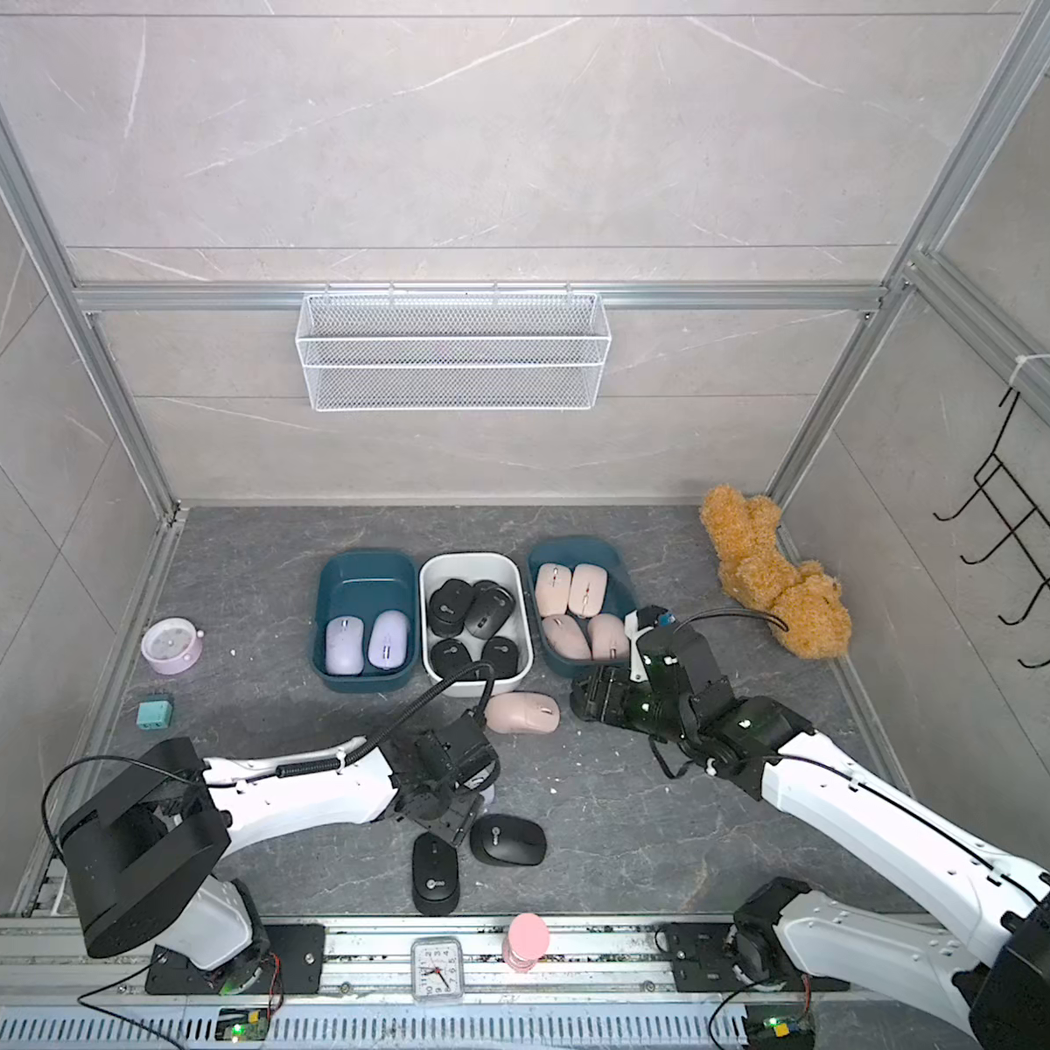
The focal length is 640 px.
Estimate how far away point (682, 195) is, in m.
0.843
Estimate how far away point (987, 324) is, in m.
0.762
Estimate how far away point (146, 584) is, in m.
1.172
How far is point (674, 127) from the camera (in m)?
0.783
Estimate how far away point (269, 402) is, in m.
1.088
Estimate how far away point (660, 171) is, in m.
0.822
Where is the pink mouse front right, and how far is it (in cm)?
(561, 632), 100.4 cm
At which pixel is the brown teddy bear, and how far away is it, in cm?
(807, 608), 96.4 cm
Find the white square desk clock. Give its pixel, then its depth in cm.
(438, 964), 73.3 cm
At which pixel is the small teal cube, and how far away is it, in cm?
(150, 715), 93.5 cm
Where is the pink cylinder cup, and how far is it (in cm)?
(527, 938), 68.9 cm
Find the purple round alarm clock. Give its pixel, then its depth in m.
(172, 646), 1.004 m
